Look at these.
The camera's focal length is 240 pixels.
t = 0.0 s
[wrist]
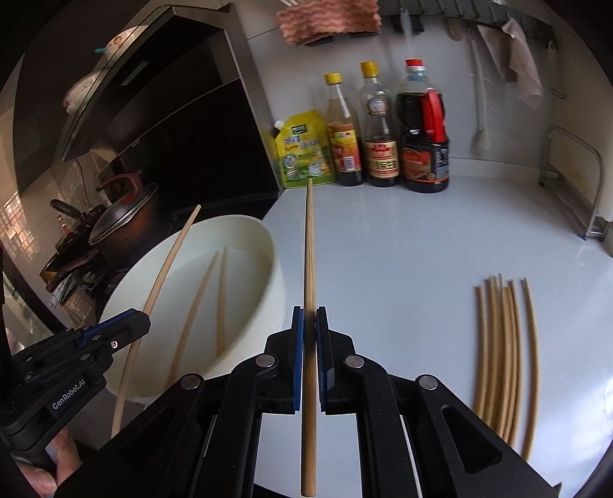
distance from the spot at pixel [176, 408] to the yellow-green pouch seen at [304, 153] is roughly 542 millimeters
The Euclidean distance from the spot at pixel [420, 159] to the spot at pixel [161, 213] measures 502 millimeters.
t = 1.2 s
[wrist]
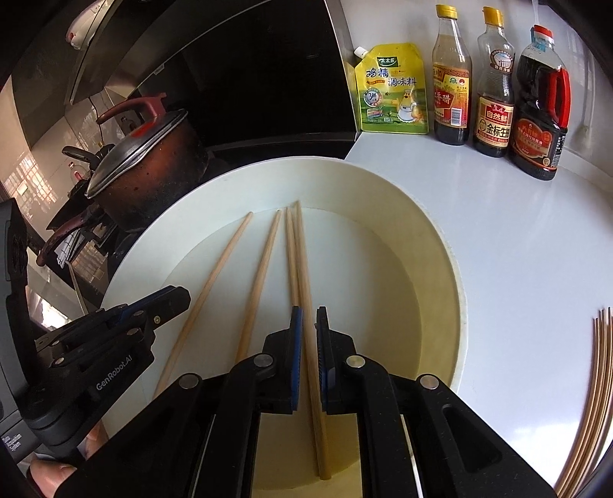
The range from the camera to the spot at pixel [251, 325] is 178 millimeters.
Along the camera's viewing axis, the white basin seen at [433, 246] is 123 millimeters out.
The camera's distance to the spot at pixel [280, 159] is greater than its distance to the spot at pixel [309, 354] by 59 millimeters.
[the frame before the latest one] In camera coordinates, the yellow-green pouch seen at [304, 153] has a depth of 505 millimeters.
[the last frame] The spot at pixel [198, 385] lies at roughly 62 millimeters from the camera.
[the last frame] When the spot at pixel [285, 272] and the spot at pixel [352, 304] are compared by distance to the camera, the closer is the spot at pixel [352, 304].
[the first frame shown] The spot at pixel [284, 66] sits 388 millimeters from the camera.
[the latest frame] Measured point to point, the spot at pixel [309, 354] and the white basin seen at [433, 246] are 106 millimeters apart.
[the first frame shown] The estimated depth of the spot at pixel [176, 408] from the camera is 51 millimeters.
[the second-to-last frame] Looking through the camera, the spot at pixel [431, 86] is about 279 millimeters away.
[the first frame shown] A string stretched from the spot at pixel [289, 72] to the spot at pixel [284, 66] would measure 19 millimeters.
